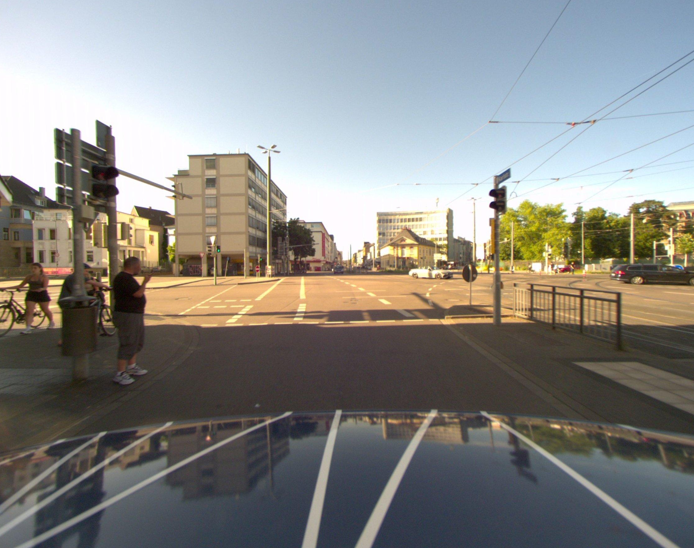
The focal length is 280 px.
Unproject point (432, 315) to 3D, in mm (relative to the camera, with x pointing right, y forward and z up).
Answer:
(2707, 9168, -1309)

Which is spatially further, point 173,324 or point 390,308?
point 390,308

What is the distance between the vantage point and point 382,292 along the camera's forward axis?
1594cm

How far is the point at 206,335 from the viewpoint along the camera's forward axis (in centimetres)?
713

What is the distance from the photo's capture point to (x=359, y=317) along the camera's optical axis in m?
8.97

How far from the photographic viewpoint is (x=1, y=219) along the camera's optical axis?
4580cm

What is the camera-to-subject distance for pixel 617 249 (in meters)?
81.7

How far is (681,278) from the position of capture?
19175 mm

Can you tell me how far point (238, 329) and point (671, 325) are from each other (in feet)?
37.0

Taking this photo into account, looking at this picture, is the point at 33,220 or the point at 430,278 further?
the point at 33,220

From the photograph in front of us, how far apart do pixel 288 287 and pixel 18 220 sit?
2401 inches

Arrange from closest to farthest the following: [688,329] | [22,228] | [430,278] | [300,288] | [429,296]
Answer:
[688,329] < [429,296] < [300,288] < [430,278] < [22,228]

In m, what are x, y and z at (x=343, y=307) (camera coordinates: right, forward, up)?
(-0.18, 11.01, -1.31)

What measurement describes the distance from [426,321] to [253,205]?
44.0 m

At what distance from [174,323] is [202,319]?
865mm

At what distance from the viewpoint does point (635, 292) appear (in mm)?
14984

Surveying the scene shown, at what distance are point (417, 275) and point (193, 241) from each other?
3552 centimetres

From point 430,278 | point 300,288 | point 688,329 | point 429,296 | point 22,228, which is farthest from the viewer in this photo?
point 22,228

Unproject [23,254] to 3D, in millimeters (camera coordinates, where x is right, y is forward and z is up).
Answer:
(-56909, 47785, 3416)

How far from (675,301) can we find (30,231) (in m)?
79.5

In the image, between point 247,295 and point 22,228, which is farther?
point 22,228

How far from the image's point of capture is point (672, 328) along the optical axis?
278 inches

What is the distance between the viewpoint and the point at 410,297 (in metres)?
13.6
